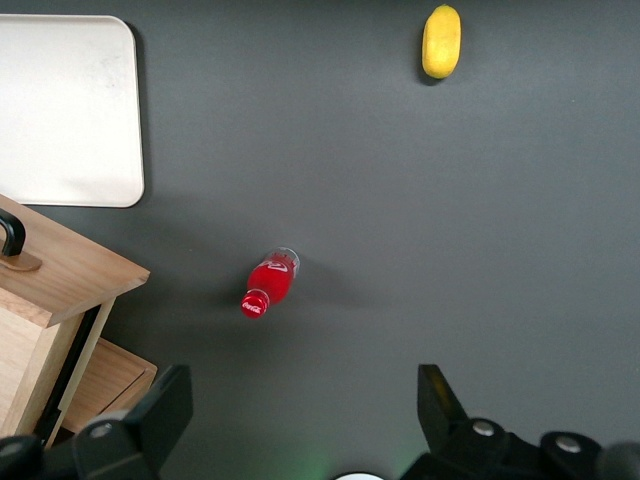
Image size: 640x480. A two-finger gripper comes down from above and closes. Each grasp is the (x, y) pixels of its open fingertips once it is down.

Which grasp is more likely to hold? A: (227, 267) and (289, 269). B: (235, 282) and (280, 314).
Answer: B

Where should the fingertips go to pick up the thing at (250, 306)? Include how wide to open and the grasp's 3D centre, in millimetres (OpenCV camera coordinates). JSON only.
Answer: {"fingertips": [[240, 287], [276, 309]], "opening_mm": 50, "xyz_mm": [-77, 68, 454]}

